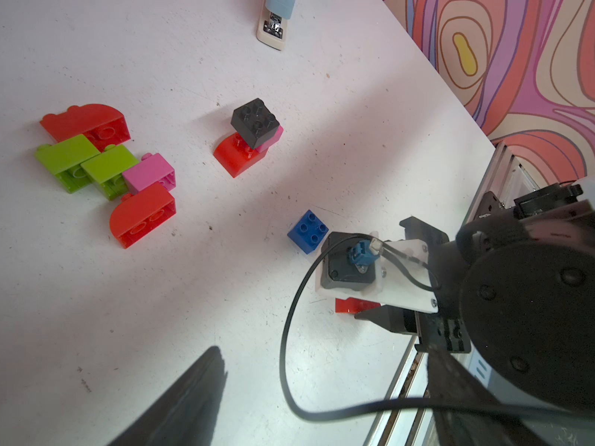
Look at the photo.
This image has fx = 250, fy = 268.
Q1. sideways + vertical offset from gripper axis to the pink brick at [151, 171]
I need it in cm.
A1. You'd move 13.9 centimeters to the left and 2.9 centimeters up.

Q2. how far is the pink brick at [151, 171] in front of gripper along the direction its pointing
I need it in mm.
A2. Roughly 136 millimeters.

